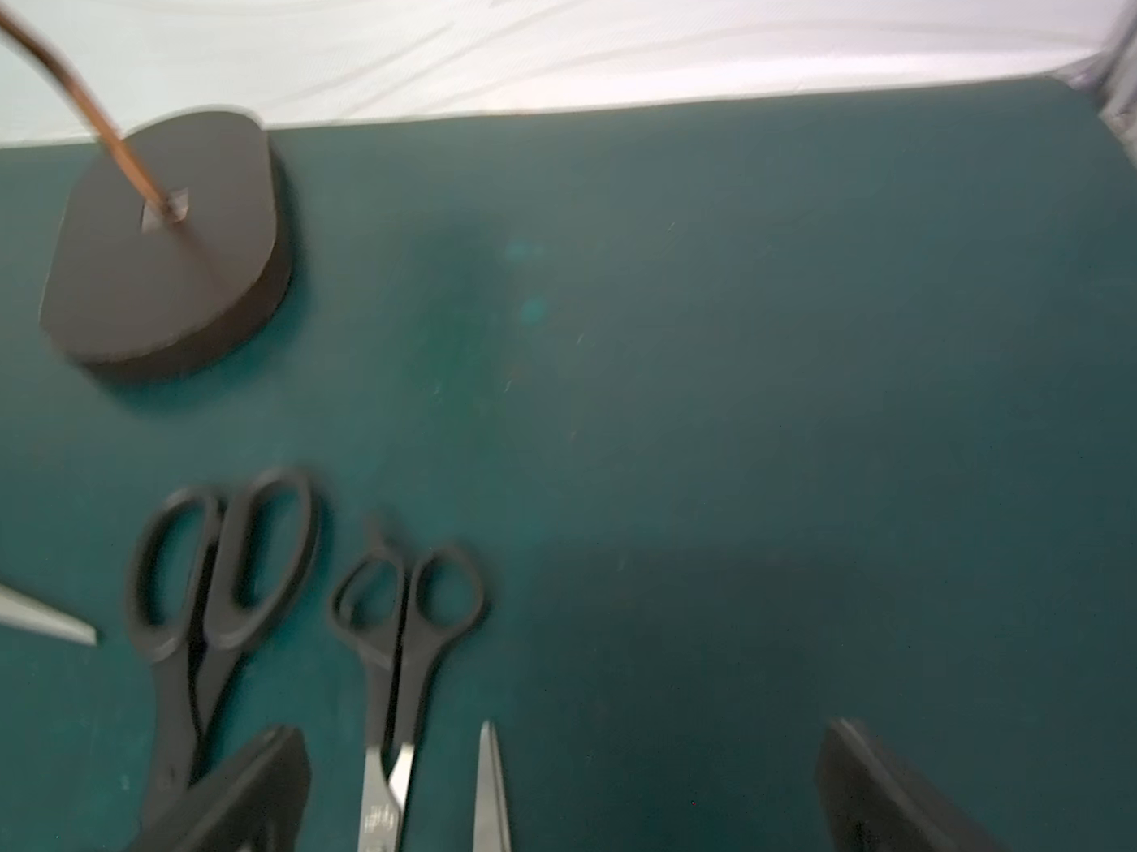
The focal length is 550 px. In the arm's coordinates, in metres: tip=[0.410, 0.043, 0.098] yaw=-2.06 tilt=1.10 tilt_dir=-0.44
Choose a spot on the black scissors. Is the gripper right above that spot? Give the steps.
Black scissors: at (399, 647)
Where the gripper would land: (564, 817)
Error right in the picture ≈ -0.054 m
Error up in the picture ≈ 0.046 m
Picture right, in the arm's axes = (cos(yaw), sin(yaw)) = (cos(-2.06), sin(-2.06)) = (-0.470, -0.883)
Picture up, in the arm's axes = (-sin(yaw), cos(yaw)) = (0.883, -0.470)
Move = error right × picture right + error up × picture up = -0.054 × (-0.470, -0.883) + 0.046 × (0.883, -0.470) = (0.066, 0.026) m
New position = tip + move = (0.410, 0.043) + (0.066, 0.026) = (0.476, 0.069) m
Length of the move = √(0.066² + 0.026²) = 0.071 m
Lined up (within 0.02 m)? 0.071 ≥ 0.02, so no
